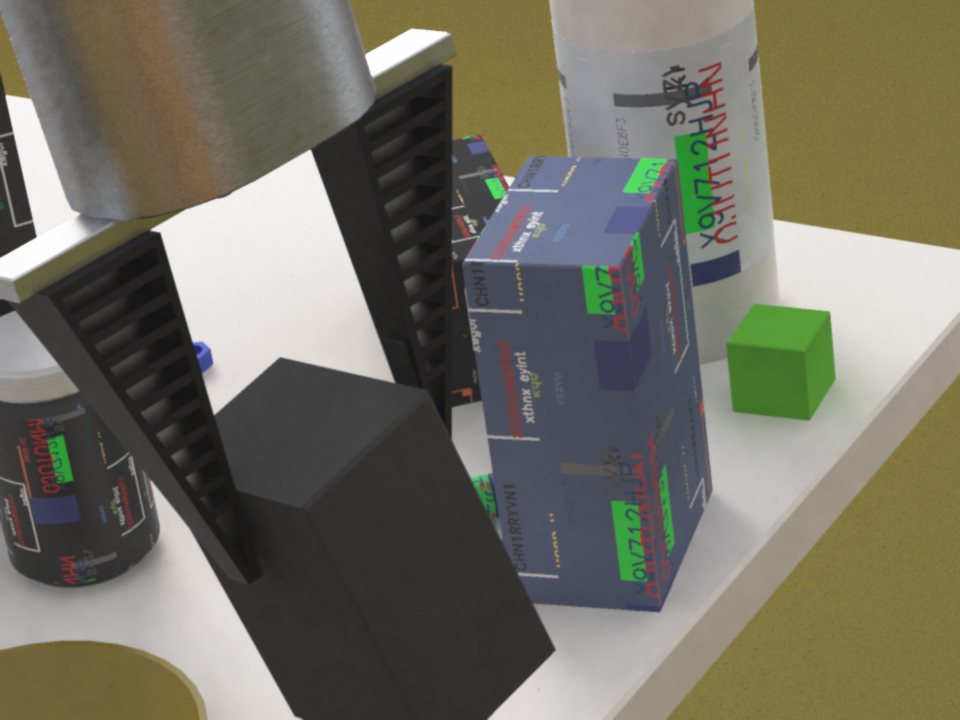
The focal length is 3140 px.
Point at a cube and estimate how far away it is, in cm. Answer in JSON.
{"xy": [781, 361], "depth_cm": 134.1}
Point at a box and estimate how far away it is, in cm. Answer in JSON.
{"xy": [591, 379], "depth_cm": 119.3}
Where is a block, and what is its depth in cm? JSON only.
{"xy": [371, 553], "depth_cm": 70.5}
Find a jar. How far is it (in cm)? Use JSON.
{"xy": [64, 475], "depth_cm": 127.7}
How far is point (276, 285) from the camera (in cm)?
152.2
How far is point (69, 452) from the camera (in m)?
1.27
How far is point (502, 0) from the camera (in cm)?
342.3
